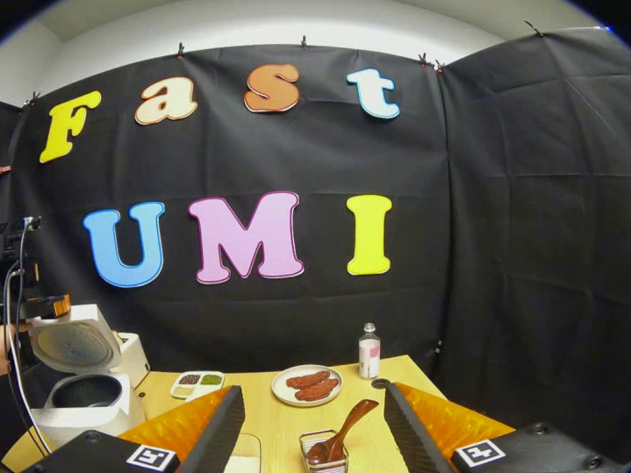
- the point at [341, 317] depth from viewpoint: 94 centimeters
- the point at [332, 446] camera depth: 33 centimeters
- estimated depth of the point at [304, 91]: 94 centimeters
